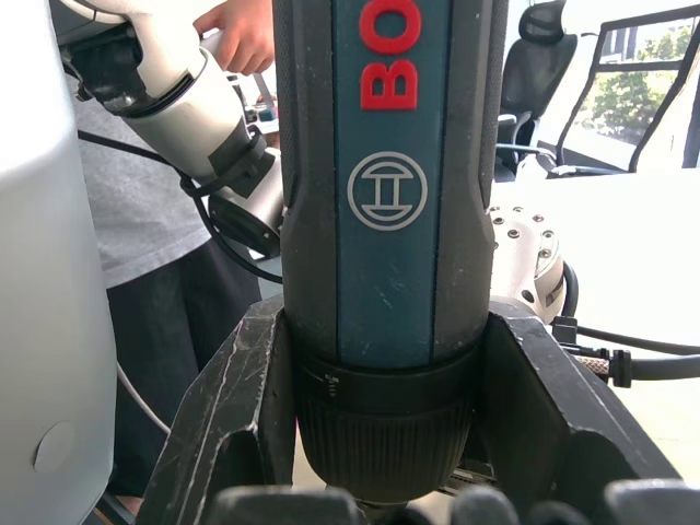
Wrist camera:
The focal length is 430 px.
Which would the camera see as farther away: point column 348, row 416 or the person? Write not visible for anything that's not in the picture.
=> the person
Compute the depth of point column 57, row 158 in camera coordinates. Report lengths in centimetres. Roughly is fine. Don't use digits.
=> fifteen centimetres
